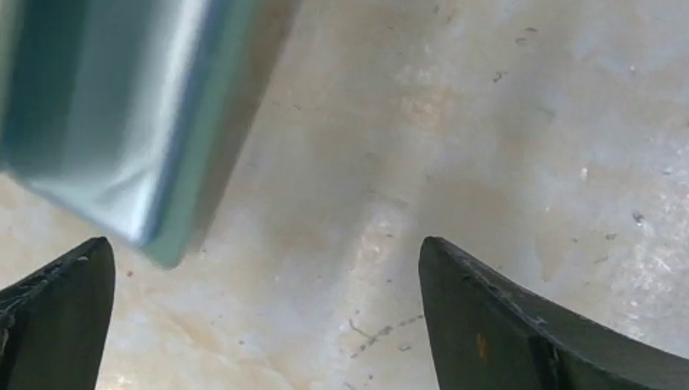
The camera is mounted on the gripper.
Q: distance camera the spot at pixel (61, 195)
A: 0.193 metres.
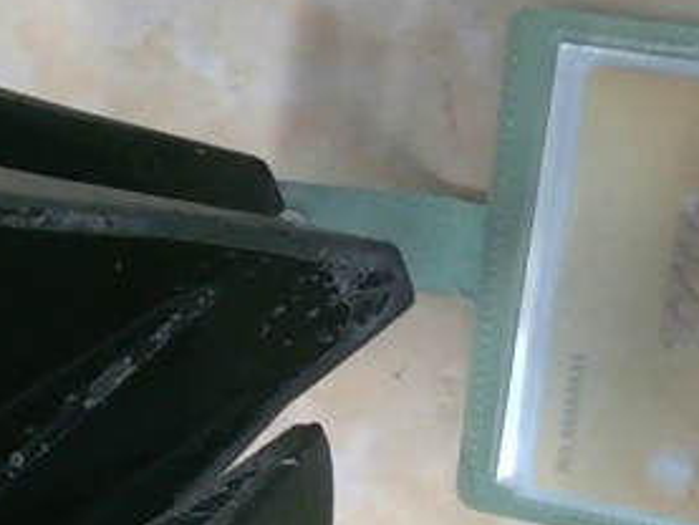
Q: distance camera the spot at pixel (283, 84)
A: 0.251 metres.
